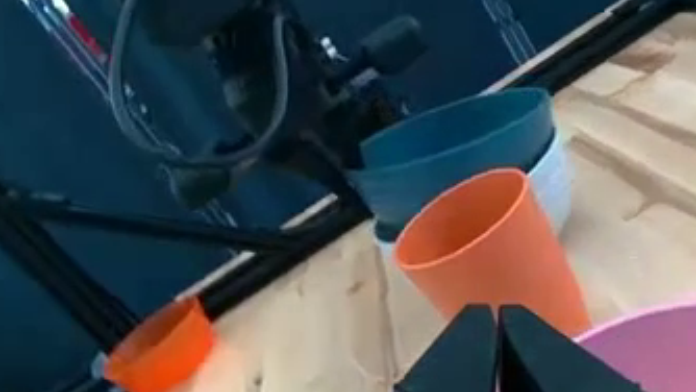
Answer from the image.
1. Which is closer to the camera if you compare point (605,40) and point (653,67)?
point (653,67)
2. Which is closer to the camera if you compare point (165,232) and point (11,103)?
point (165,232)
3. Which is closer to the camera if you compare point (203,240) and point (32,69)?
point (203,240)
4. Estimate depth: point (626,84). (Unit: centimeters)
62.9 cm
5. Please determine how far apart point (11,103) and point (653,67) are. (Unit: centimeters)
122.4 cm
